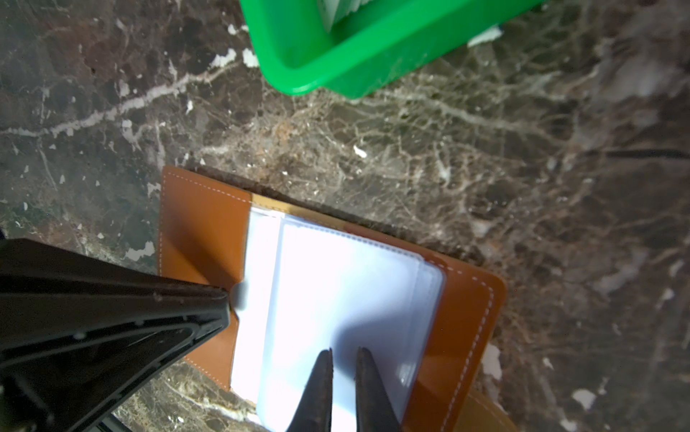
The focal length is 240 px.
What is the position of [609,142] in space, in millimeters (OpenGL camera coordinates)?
(75, 22, -68)

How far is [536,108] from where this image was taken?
0.073 m

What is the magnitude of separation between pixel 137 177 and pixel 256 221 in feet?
0.310

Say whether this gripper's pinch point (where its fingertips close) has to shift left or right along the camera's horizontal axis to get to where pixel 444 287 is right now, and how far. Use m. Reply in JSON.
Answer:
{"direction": "right", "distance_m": 0.037}

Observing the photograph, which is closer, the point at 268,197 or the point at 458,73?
the point at 458,73

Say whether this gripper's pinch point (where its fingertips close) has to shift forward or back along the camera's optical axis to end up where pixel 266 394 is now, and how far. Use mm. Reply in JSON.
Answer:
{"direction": "forward", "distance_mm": 27}

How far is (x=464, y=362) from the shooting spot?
0.085m

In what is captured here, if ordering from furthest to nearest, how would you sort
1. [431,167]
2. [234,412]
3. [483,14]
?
[234,412] → [431,167] → [483,14]

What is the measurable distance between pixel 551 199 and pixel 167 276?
178 mm

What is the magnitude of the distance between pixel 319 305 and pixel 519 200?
8.1 centimetres

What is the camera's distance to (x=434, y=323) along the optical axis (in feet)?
0.284

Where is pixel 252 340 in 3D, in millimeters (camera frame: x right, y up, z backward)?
(-45, -54, -120)

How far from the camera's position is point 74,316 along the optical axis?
78 millimetres

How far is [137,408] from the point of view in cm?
17.8

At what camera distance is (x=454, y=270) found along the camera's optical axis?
8.3 centimetres

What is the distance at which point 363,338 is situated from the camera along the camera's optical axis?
9.6 centimetres

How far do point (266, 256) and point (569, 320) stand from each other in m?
0.113

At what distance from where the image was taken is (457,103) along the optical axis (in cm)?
8.0

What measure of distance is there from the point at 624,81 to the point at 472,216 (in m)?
0.049

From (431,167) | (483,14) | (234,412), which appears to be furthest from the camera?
(234,412)

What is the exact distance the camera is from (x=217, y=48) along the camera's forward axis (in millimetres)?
113

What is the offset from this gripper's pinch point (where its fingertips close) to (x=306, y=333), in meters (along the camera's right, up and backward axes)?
(-0.015, 0.005, -0.013)

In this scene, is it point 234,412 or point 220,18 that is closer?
point 220,18

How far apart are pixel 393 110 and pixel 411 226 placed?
1.58 inches

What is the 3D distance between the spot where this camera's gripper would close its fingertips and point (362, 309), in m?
0.021

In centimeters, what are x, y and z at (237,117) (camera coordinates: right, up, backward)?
(-4.9, 4.7, -11.3)

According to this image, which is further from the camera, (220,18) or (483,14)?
(220,18)
